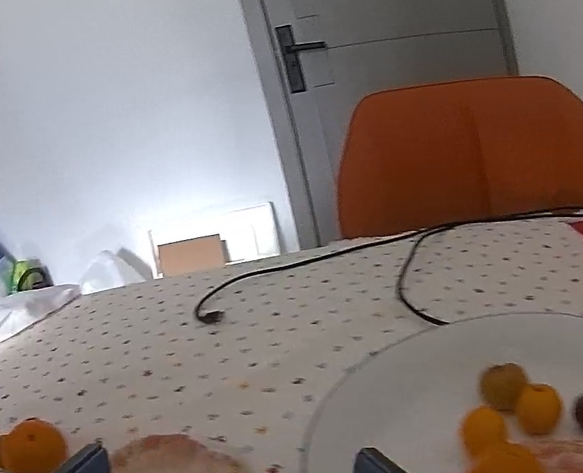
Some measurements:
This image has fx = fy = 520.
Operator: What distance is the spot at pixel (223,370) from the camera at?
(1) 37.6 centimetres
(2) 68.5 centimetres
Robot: 1
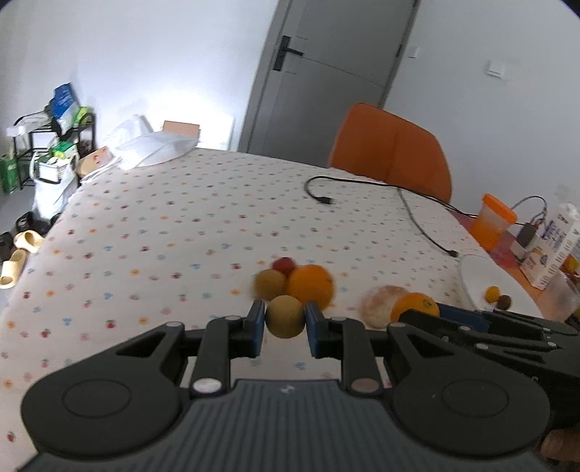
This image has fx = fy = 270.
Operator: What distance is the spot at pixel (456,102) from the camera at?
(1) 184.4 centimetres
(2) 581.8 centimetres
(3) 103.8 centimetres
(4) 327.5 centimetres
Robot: 3
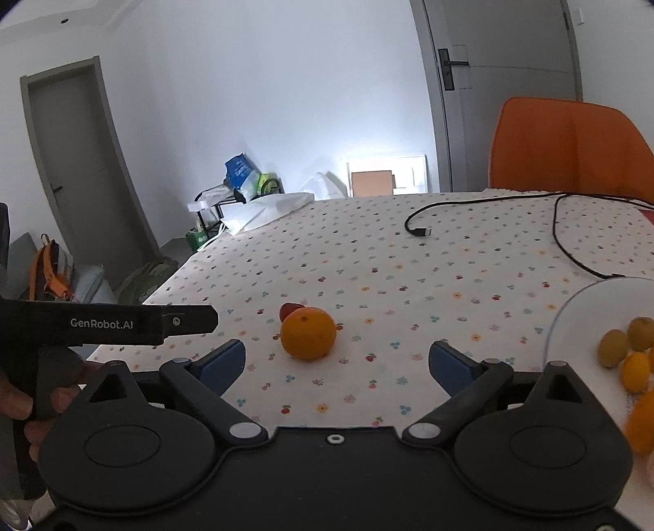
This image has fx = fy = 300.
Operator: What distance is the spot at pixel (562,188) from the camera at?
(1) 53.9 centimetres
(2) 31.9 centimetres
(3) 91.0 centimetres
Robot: 1
